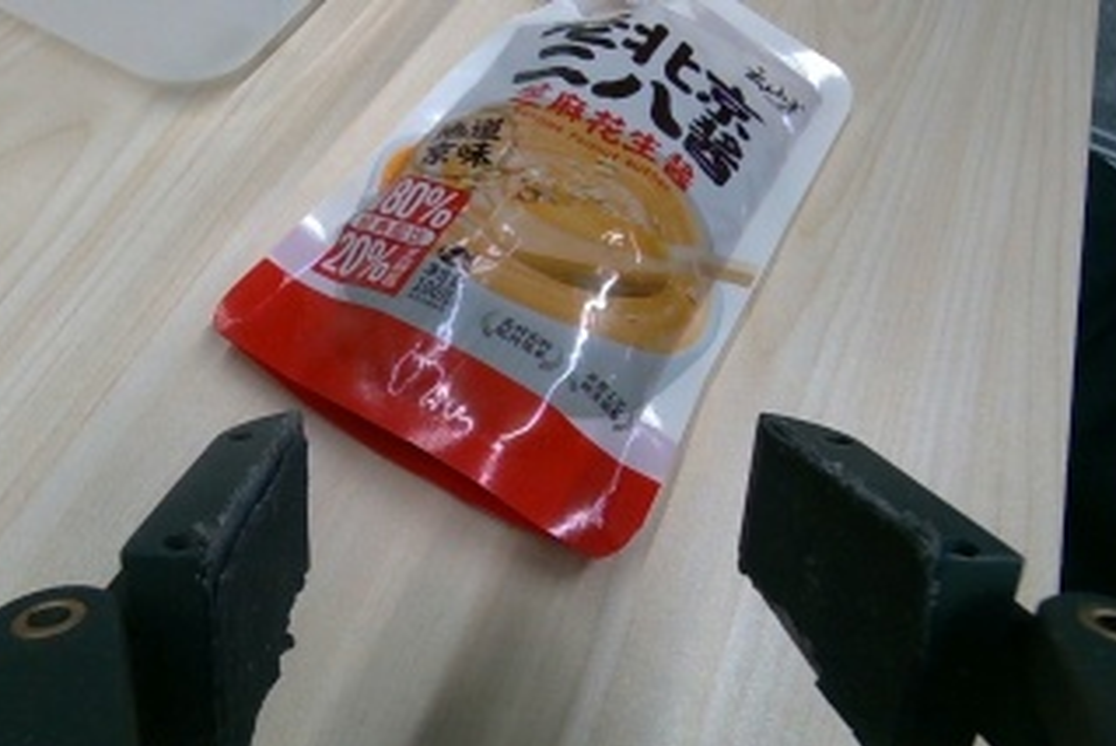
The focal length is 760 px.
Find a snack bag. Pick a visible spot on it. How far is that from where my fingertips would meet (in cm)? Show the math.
Where the fingertips would meet: at (526, 471), depth ≈ 11.4 cm
Snack bag: at (495, 306), depth ≈ 14.6 cm
Forward = object depth − fingertip depth = 14.6 − 11.4 = 3.2 cm
Right of the fingertips ≈ -0.3 cm
Down from the fingertips ≈ -2.9 cm
Straight-line distance = √(forward² + right² + down²) = √(3.2² + (-0.3)² + (-2.9)²) = 4.3 cm
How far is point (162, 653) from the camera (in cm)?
6.9
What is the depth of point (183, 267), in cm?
16.6
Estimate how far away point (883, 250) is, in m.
0.187
